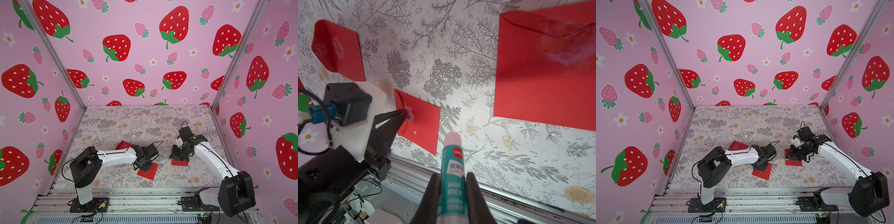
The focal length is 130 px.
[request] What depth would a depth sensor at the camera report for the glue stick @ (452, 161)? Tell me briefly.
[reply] It's about 0.084 m away.
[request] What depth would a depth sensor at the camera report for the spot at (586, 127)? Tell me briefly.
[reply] It's about 0.125 m away.
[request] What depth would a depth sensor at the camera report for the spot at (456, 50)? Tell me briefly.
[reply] It's about 0.166 m away.
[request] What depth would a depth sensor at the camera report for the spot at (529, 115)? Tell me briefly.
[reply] It's about 0.149 m away.
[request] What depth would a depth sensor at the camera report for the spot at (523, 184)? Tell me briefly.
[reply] It's about 0.191 m away.
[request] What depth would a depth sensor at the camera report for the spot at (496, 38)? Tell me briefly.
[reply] It's about 0.139 m away.
